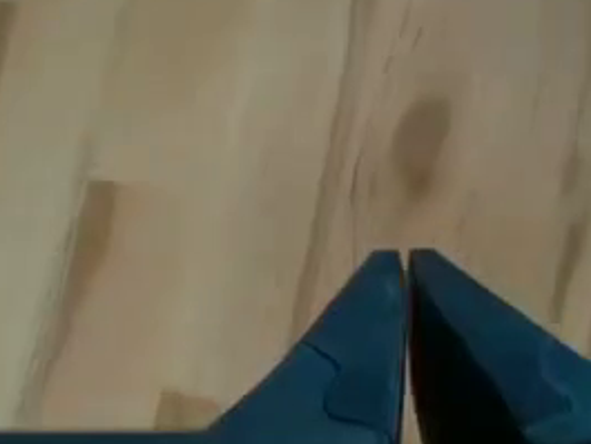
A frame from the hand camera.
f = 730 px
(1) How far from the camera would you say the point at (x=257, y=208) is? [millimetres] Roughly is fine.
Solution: 238 mm
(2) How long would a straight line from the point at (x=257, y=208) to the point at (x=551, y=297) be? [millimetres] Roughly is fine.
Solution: 97 mm
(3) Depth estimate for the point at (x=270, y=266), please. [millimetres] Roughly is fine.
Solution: 237 mm
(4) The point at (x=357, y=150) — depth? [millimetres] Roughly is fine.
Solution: 232 mm
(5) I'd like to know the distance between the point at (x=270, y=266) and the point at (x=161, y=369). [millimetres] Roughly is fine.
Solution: 49 mm
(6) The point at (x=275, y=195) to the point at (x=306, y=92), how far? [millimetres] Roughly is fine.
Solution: 35 mm
